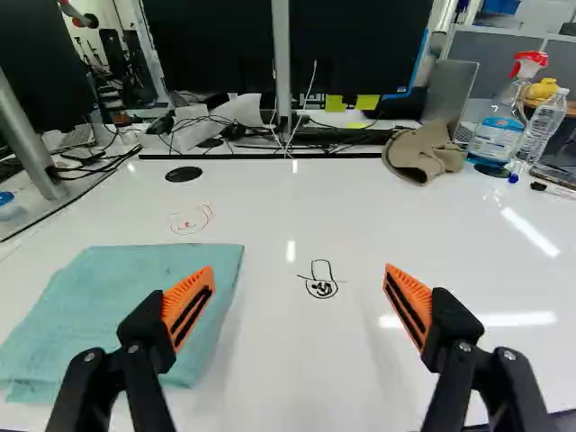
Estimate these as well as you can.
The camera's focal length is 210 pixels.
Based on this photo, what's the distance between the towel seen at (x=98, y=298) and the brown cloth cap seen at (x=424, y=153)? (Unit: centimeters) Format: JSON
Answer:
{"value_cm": 74.5}
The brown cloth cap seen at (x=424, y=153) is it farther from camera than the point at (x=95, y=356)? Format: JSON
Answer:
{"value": true}
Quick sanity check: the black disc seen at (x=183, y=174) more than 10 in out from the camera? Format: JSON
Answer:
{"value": true}
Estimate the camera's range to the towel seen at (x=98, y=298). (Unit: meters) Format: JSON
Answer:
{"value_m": 0.257}
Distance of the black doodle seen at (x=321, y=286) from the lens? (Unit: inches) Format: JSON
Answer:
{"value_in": 11.4}
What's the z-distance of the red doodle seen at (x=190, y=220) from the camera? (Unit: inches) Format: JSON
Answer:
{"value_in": 15.6}
